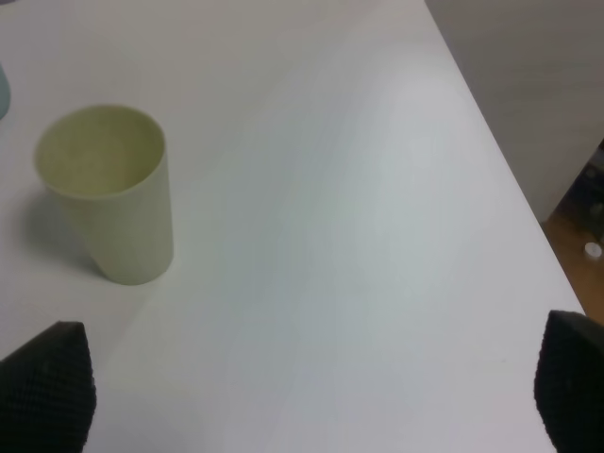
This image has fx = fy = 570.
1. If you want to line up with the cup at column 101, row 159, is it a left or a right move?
Looks like left.
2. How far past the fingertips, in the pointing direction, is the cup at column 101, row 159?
Estimated 25 cm.
